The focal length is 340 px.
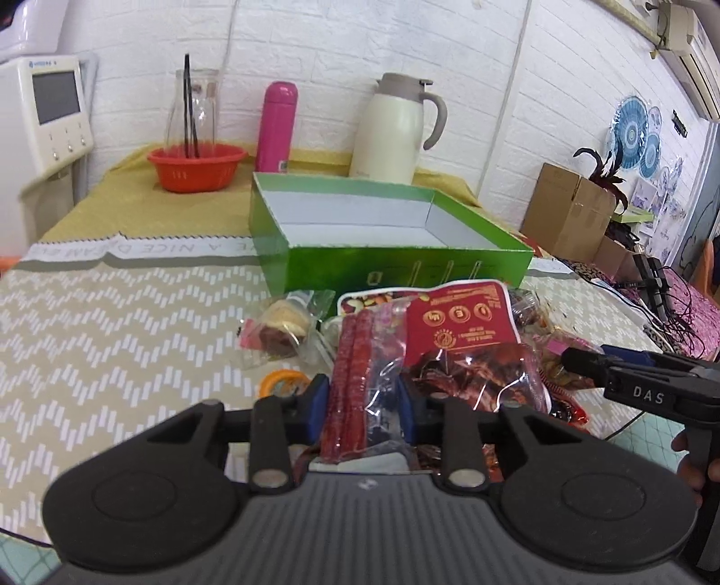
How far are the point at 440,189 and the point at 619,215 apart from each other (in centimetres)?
67.7

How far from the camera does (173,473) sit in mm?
54

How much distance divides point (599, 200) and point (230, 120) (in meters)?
0.997

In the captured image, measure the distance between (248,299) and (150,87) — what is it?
0.562m

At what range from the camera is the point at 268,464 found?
6.4cm

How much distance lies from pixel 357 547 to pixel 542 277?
20.64 inches

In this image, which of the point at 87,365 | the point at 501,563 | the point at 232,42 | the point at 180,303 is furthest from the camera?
the point at 232,42

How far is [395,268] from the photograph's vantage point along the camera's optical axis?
27.3 cm

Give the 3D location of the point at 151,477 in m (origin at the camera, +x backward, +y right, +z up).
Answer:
(-0.050, -0.045, -0.037)

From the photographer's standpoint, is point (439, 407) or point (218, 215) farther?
point (218, 215)

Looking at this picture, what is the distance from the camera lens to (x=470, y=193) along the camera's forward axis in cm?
79.1

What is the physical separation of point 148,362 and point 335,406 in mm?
151

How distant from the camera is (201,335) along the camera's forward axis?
0.227 m

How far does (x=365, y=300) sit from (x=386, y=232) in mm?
254

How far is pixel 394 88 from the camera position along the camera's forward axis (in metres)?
0.546

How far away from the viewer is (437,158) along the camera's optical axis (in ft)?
2.501

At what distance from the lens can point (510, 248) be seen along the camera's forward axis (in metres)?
0.382

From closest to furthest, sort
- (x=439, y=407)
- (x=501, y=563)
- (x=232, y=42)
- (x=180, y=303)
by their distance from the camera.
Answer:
1. (x=501, y=563)
2. (x=439, y=407)
3. (x=180, y=303)
4. (x=232, y=42)

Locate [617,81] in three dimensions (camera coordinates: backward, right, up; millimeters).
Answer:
(-742, 868, 766)

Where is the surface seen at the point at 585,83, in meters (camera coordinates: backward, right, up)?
(-0.726, 0.675, 0.677)

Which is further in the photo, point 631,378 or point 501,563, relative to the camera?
point 631,378

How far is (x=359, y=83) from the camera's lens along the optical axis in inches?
23.74

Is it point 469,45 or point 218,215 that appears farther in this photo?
point 469,45
